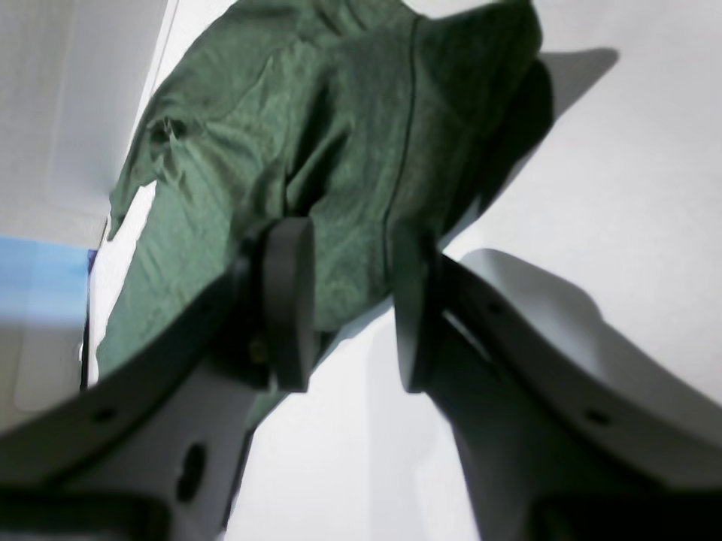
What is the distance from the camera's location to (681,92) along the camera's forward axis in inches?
3.94

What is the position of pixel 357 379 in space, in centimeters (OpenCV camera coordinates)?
(-0.1, 4.7, 17.7)

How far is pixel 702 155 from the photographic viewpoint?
0.10m

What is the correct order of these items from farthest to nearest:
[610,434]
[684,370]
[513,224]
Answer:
[513,224], [684,370], [610,434]

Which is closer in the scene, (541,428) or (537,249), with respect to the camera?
(541,428)

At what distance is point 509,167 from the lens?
0.414 ft

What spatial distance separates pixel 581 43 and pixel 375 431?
0.500ft

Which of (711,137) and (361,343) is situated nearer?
(711,137)

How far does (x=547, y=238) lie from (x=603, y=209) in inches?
0.66

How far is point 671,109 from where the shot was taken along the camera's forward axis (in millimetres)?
101

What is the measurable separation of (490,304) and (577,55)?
3.58 inches

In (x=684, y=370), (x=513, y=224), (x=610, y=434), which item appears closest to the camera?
(x=610, y=434)

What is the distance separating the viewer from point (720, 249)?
0.298 feet

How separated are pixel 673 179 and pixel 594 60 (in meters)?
0.04

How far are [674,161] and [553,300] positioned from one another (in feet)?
0.15

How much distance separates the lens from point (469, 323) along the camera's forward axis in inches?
3.06

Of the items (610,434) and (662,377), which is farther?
(662,377)

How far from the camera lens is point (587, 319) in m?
0.11

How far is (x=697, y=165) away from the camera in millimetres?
96

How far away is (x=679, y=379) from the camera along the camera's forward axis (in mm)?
94

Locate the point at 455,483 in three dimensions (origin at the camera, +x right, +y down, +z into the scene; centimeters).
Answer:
(3.1, 7.0, 13.4)

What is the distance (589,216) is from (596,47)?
0.164 ft

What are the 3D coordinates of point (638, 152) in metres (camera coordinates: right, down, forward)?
(0.073, -0.031, 0.106)
